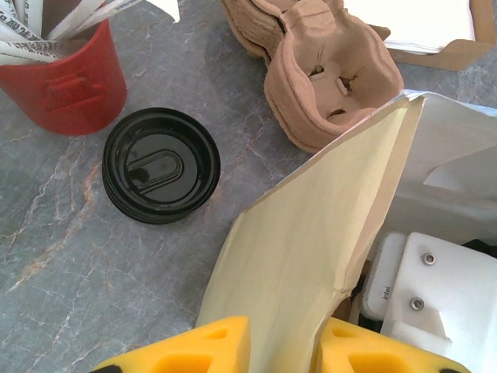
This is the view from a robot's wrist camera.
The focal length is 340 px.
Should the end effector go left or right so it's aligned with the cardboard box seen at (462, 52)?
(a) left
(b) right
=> (b) right
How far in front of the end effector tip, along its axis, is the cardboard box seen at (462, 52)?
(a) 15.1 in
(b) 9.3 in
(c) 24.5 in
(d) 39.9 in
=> (a) 15.1 in
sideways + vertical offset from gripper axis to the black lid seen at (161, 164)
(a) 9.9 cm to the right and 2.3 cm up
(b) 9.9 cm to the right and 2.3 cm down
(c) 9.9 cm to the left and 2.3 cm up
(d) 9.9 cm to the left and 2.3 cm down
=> (d) 9.9 cm to the left and 2.3 cm down
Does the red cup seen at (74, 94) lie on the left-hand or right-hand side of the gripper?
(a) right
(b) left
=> (b) left
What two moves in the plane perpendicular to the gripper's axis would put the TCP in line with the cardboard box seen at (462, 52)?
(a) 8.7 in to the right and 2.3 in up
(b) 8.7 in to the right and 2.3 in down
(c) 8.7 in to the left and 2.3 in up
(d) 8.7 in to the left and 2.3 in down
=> (a) 8.7 in to the right and 2.3 in up
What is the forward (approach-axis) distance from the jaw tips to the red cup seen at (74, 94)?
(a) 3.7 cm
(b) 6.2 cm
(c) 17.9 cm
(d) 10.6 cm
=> (c) 17.9 cm
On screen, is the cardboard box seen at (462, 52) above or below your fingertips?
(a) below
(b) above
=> (b) above
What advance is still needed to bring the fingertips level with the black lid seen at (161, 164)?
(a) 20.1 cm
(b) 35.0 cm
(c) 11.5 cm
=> (a) 20.1 cm
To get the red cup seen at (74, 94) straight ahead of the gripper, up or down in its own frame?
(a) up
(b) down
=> (a) up
